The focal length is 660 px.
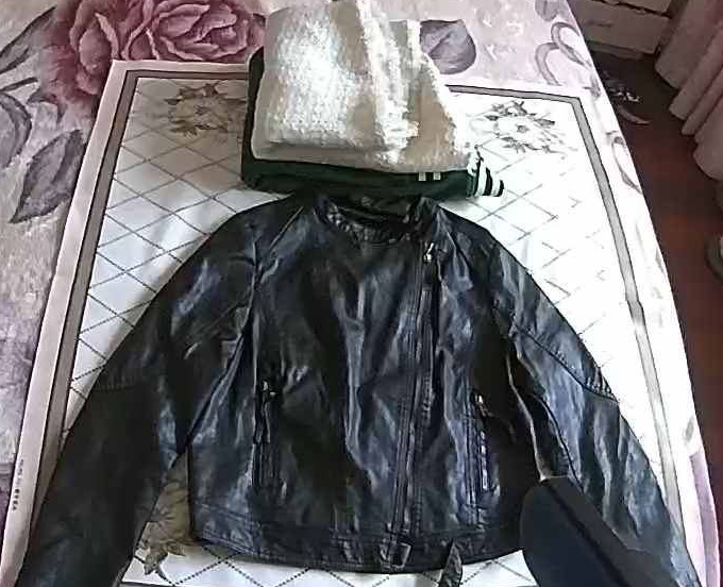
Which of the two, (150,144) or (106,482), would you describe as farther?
(150,144)

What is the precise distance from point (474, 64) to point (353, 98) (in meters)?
0.376

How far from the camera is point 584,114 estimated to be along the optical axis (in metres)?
1.085

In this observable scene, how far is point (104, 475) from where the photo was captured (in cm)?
66.1

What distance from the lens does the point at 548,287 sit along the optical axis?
2.898ft

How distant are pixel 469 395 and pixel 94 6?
3.132 ft

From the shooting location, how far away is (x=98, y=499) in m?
0.648

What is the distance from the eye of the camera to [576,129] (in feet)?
3.479

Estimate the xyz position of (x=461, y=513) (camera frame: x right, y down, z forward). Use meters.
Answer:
(0.119, 0.244, 0.704)

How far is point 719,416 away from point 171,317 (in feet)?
4.000

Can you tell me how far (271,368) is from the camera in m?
0.762

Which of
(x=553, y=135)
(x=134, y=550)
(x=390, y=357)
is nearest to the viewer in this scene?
(x=134, y=550)

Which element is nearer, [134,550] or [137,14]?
[134,550]

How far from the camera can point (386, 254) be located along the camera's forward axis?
2.835ft

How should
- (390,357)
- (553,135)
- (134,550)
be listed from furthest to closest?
(553,135) > (390,357) > (134,550)

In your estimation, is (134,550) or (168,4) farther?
(168,4)

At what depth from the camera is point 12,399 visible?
2.289 ft

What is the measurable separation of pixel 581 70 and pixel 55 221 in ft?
3.152

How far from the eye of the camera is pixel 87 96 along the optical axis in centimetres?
95.8

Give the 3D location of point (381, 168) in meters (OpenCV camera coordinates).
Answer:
(0.028, -0.165, 0.862)

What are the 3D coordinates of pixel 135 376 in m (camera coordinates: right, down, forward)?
(-0.260, 0.098, 0.724)

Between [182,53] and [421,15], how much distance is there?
0.456 m

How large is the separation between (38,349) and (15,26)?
69.7 cm
